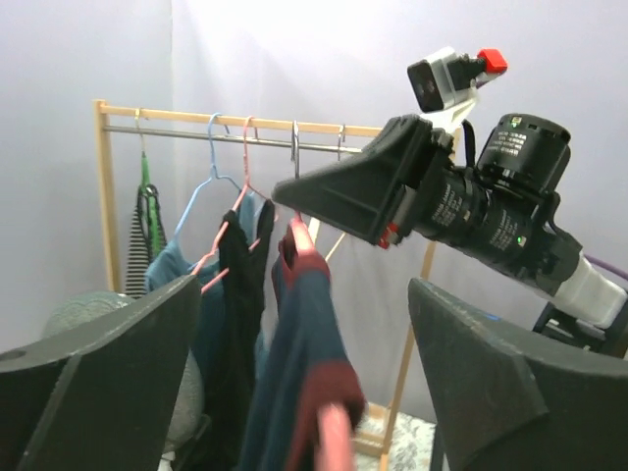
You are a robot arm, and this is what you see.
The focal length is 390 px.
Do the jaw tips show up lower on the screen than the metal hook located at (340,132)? Yes.
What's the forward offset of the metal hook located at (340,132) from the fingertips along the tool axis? 39.6 centimetres along the approach axis.
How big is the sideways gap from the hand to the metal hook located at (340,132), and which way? 4.9 centimetres right to line up with the metal hook located at (340,132).
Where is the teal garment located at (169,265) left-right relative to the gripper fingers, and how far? Probably 18.8 centimetres left.
